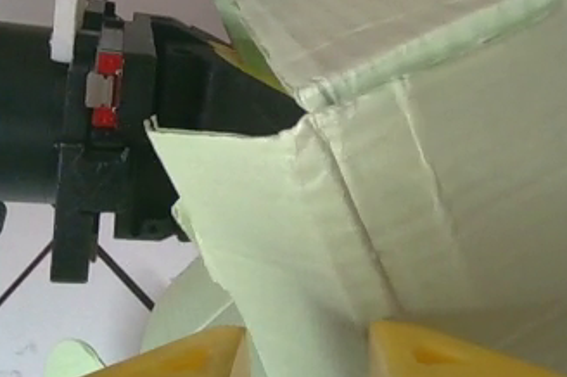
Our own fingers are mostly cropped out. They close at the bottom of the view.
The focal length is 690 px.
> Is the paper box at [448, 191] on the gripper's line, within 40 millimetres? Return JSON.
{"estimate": true}
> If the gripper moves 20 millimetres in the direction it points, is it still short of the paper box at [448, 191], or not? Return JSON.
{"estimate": false}
